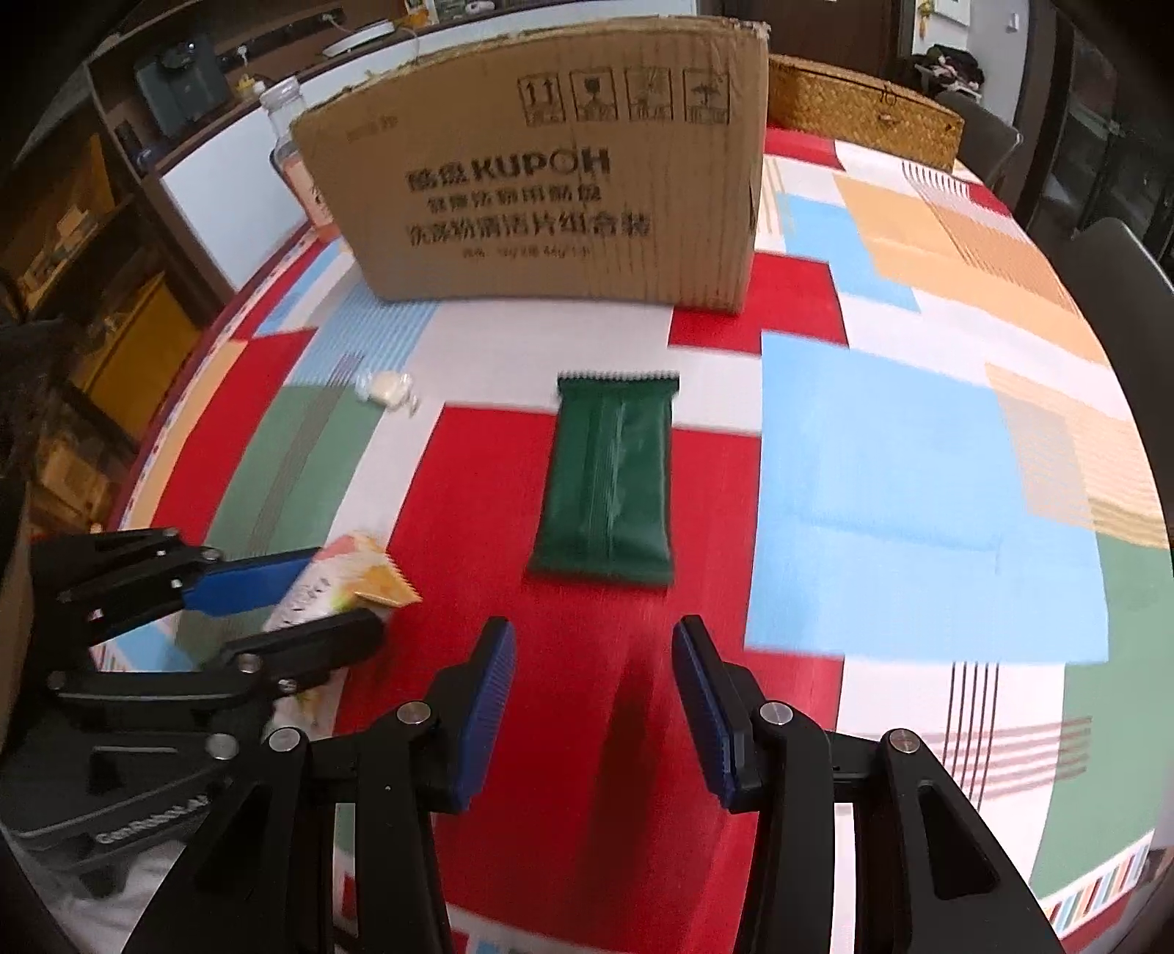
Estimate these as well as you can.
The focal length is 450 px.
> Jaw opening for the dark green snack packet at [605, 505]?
Roughly 48 mm.
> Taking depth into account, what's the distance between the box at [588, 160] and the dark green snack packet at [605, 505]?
The distance is about 148 mm.
